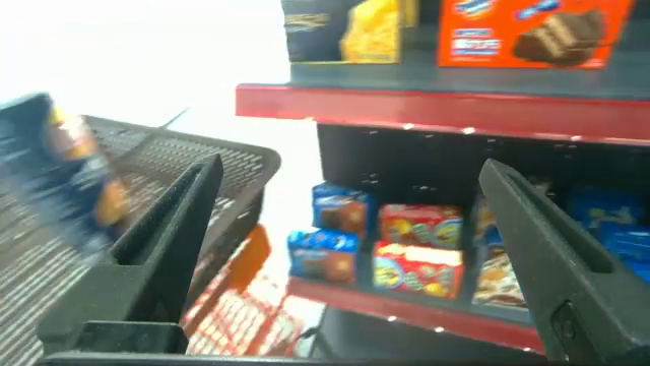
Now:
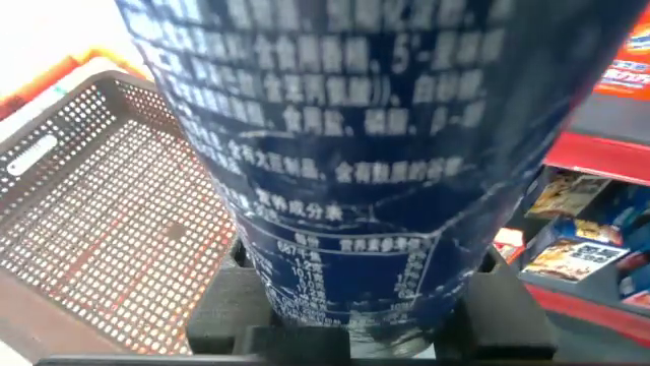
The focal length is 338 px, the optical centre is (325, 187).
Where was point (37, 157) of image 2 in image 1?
out of view
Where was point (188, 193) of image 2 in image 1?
hidden
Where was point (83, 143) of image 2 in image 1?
out of view
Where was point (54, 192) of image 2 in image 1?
out of view
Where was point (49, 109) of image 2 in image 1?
out of view
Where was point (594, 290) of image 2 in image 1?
hidden
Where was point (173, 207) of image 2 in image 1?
hidden
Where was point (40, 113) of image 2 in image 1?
out of view
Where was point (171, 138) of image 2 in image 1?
hidden
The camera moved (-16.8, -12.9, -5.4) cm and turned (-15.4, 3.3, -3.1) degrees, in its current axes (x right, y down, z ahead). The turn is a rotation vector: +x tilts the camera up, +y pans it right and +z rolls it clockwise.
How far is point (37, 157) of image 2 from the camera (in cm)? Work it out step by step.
Same point in image 1: out of view, so can't triangulate
Estimated depth ≈ 49.7 cm
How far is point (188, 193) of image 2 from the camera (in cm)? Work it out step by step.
Same point in image 1: hidden, so can't triangulate
Estimated depth ≈ 49.8 cm
